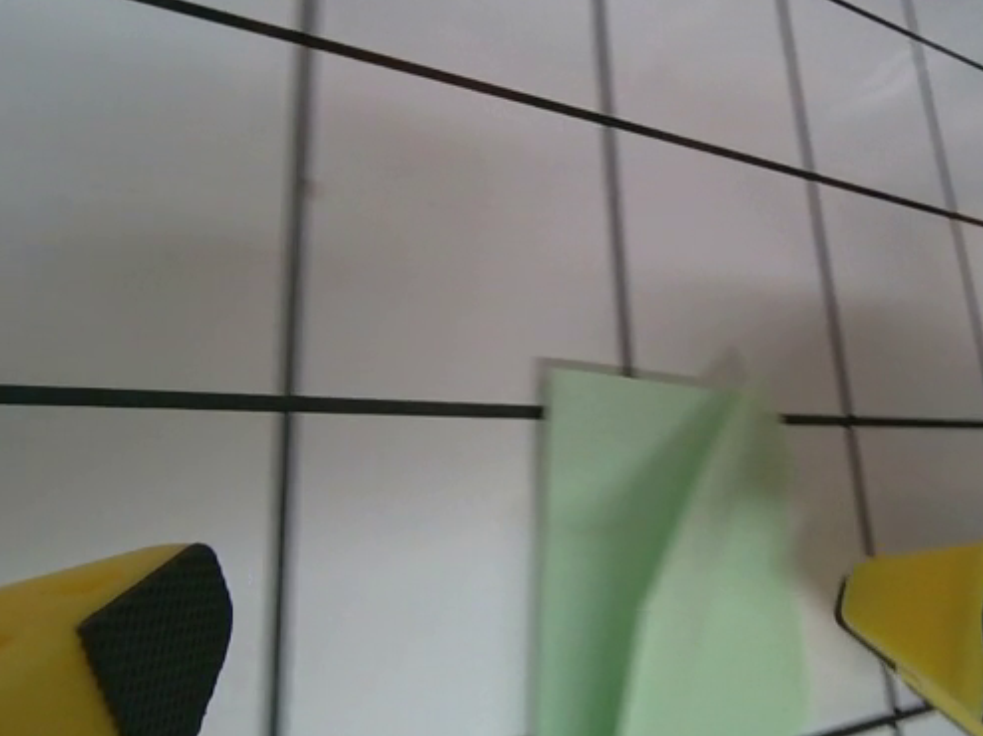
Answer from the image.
| distance from fingertips to the green paper near (671, 665) | 14.8 cm |
